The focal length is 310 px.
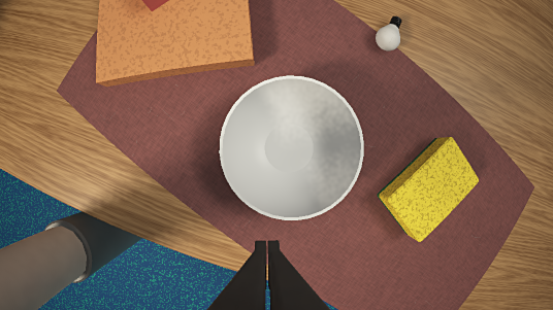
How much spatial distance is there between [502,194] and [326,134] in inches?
11.19

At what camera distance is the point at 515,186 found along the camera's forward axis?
1.203 feet

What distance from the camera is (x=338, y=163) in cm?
33.5

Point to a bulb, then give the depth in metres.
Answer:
(389,35), 0.327 metres

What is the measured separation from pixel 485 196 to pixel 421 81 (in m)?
0.186

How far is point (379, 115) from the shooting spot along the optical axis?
35.9 centimetres

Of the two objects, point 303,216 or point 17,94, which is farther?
point 17,94

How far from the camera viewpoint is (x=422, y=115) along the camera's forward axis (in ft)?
1.183

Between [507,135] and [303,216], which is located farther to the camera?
[507,135]

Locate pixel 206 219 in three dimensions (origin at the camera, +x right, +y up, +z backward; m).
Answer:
(-0.082, -0.077, -0.357)

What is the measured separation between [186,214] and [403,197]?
0.827ft

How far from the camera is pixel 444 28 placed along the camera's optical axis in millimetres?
359

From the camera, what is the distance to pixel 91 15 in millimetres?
348

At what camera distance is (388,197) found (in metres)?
0.325

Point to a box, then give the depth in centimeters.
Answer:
(175, 26), 32.2 centimeters

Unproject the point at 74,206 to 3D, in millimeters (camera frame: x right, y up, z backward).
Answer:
(-270, -71, -353)

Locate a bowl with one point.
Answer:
(291, 147)

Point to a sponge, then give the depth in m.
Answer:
[429,187], 0.323 m

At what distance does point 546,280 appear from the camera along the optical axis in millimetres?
374

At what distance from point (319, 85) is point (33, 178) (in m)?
0.407
